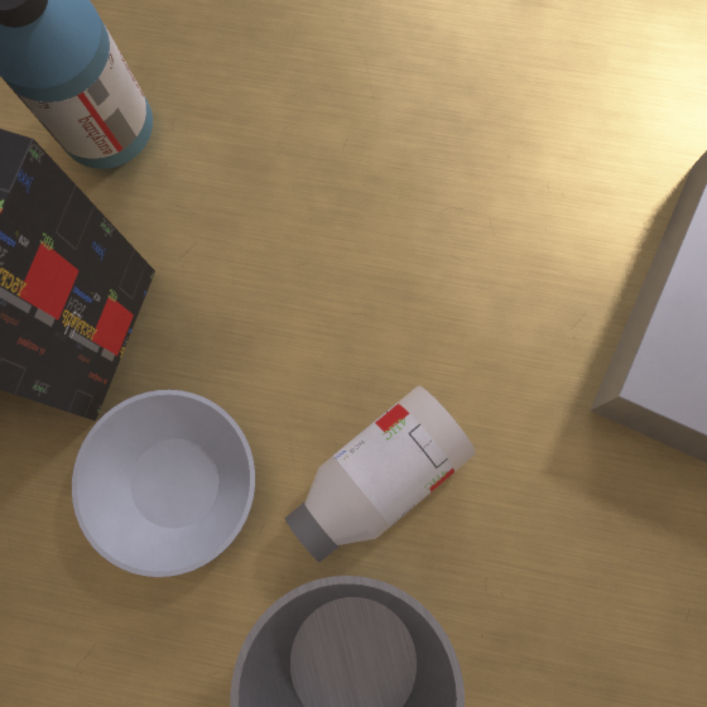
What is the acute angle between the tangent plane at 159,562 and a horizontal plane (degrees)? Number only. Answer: 52
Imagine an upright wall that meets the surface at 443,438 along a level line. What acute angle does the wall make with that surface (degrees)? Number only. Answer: 72
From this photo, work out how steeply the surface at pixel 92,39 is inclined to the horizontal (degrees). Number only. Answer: 59
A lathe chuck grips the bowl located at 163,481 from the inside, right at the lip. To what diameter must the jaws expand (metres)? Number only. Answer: 0.09
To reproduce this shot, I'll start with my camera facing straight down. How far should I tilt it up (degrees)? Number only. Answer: 12
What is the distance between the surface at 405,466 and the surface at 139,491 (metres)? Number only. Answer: 0.16
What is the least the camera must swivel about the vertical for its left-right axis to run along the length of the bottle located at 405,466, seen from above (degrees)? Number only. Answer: 39
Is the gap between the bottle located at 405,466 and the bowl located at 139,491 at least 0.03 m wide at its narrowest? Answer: No.
